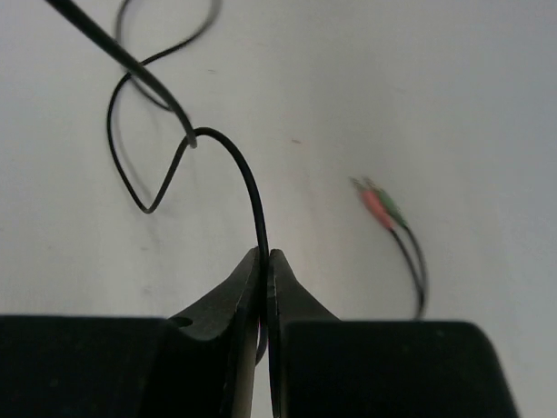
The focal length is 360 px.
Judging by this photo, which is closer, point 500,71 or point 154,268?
point 154,268

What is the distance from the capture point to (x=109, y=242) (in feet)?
0.813

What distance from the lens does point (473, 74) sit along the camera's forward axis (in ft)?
0.910

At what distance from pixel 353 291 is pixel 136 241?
6.13 inches

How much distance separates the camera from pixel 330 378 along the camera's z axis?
29mm

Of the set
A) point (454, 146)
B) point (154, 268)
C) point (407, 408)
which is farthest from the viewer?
point (454, 146)

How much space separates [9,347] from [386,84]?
0.286 m

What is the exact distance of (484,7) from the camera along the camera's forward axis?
28.7 cm

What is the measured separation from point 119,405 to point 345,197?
0.240 m

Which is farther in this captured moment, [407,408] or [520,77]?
[520,77]

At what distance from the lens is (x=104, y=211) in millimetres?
251

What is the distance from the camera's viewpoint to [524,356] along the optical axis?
24.6 cm

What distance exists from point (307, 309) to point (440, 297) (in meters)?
0.203

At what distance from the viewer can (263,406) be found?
6.6cm

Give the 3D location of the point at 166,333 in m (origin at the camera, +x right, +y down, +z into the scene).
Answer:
(-0.011, 0.012, 0.034)

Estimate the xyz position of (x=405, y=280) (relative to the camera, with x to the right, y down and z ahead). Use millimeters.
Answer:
(91, 51, 251)

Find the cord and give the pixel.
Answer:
[255,198]

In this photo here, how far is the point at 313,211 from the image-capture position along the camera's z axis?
25.6cm
